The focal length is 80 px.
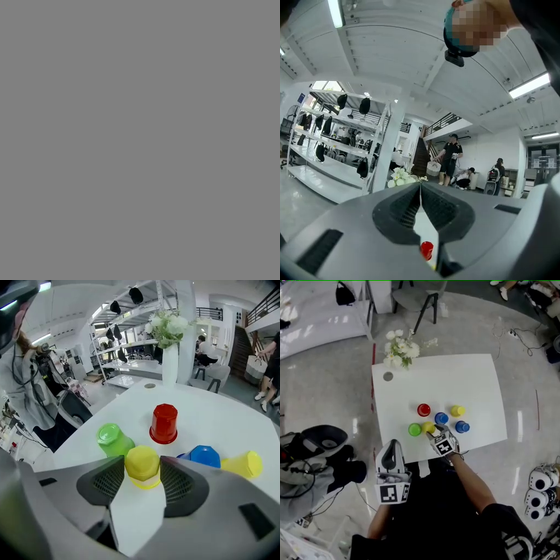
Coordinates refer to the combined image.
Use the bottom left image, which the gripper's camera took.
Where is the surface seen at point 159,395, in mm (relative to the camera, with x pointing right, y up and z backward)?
(84, 109, -344)

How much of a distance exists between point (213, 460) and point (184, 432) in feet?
0.419

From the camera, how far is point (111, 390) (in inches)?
89.69

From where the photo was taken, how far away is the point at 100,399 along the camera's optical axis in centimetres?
204.3

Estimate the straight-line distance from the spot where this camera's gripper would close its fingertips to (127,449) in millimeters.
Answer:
54

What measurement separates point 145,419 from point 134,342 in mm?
1410

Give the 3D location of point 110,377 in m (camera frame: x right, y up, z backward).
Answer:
(-1.077, 1.559, -2.714)

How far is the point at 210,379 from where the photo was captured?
1.026m

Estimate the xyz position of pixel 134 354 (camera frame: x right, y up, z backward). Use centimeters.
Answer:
(-27.5, 291.3, -305.0)

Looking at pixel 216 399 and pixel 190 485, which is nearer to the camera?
pixel 190 485

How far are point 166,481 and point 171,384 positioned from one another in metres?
0.393

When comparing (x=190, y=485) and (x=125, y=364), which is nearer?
(x=190, y=485)

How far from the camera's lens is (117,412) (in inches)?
11.92

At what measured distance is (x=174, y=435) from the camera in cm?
19.7

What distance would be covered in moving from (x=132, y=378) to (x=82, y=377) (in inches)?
148.43

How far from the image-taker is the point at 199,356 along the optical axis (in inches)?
72.07

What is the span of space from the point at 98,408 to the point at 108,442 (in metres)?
1.901

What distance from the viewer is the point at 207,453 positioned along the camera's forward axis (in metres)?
0.092

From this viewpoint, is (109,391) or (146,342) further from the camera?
(109,391)

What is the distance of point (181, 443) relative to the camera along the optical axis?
189 millimetres

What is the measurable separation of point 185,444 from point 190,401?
0.632 feet

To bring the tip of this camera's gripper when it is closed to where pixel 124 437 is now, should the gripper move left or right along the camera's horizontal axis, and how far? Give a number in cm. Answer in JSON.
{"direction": "left", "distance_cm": 2.6}

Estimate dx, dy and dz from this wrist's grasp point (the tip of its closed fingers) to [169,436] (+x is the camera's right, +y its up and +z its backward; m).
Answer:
(0.071, 0.011, -0.075)

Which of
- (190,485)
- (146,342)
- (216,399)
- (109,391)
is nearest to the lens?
(190,485)

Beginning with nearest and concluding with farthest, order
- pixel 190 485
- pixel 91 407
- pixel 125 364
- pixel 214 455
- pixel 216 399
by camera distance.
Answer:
pixel 190 485 < pixel 214 455 < pixel 216 399 < pixel 125 364 < pixel 91 407

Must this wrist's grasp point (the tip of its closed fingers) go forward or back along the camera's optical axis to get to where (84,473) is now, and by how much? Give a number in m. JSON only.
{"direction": "back", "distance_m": 0.049}

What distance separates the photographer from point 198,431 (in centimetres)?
20.2
